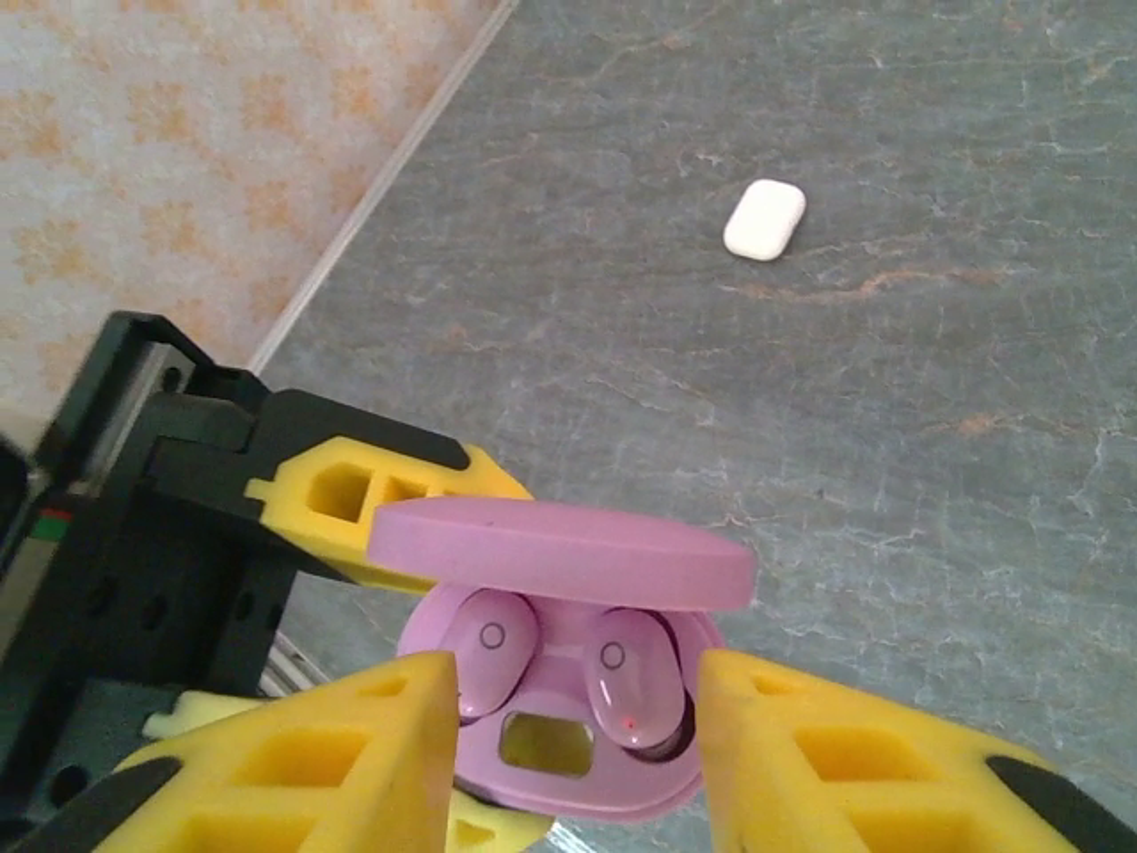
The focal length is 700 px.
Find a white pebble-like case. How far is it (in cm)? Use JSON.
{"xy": [768, 214], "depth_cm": 48.2}
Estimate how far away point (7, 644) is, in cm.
10.9
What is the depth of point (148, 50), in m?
0.546
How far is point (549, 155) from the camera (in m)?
0.606
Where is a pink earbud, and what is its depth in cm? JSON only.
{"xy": [633, 676], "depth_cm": 10.8}
